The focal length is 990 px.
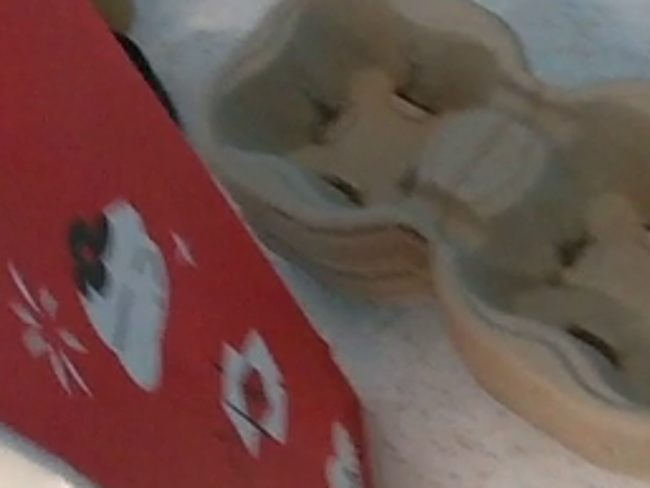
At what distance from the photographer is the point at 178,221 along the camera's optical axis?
0.768ft

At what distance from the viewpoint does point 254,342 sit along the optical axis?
26.6 centimetres

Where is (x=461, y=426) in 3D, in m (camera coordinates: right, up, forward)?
(0.050, -0.068, 0.379)

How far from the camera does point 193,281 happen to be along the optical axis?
0.23 m

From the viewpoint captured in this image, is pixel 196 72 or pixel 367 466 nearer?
pixel 367 466

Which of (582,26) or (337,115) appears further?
(582,26)

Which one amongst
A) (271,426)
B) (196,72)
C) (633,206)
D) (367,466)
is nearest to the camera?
(271,426)

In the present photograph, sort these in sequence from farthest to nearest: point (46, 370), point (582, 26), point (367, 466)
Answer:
point (582, 26), point (367, 466), point (46, 370)

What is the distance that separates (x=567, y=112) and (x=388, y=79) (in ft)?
0.28

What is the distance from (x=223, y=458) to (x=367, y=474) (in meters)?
0.15

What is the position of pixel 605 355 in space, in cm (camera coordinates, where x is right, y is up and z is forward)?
(8.8, -3.5, 32.4)

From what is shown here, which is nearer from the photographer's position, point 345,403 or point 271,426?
point 271,426

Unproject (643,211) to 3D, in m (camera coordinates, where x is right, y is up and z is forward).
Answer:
(0.104, 0.011, 0.339)

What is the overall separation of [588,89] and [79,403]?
0.21 metres

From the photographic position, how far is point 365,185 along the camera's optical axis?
1.232ft

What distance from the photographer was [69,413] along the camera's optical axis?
6.30 inches

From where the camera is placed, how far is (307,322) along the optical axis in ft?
1.05

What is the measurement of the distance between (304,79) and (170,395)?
200mm

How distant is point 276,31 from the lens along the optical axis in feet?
1.22

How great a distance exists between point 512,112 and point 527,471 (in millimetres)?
129

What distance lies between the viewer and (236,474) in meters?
0.23

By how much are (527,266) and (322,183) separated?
0.248 feet

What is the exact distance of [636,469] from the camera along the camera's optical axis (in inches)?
11.96
